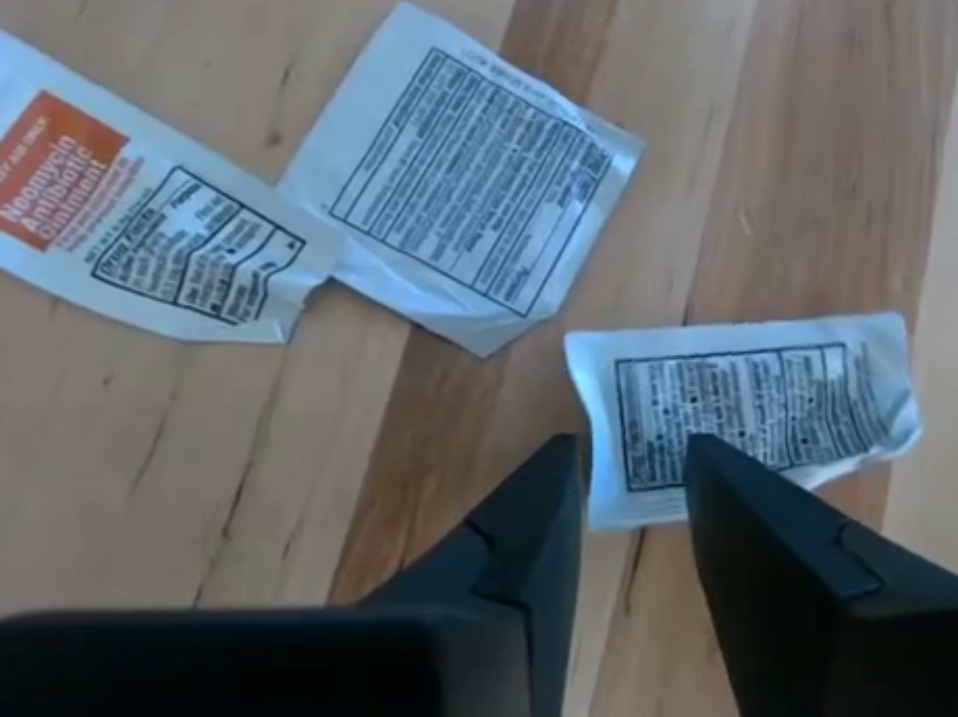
Query: How far left or right should I steer the arm to line up with the white packet?
Result: 2.0 cm to the right
Query: Tell me how much farther the gripper must advance to line up with the white packet.
Result: About 0.9 cm
